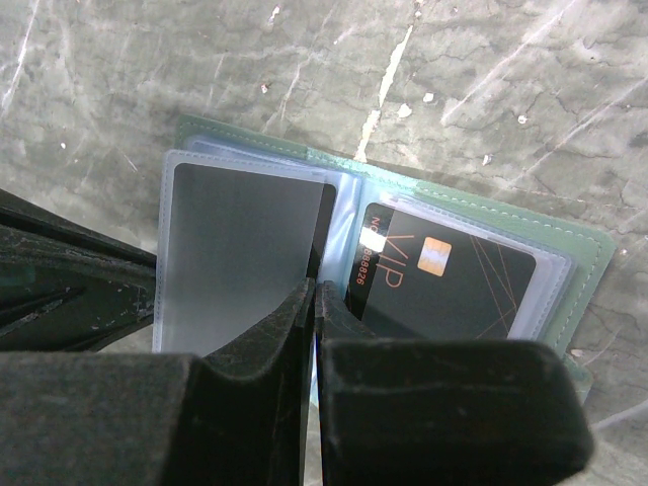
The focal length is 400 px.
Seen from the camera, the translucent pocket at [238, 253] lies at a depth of fourteen centimetres.
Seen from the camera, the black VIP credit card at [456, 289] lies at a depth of twelve centimetres.
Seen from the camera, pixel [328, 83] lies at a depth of fourteen centimetres.
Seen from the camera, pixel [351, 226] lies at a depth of fourteen centimetres.
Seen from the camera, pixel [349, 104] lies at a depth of fourteen centimetres.
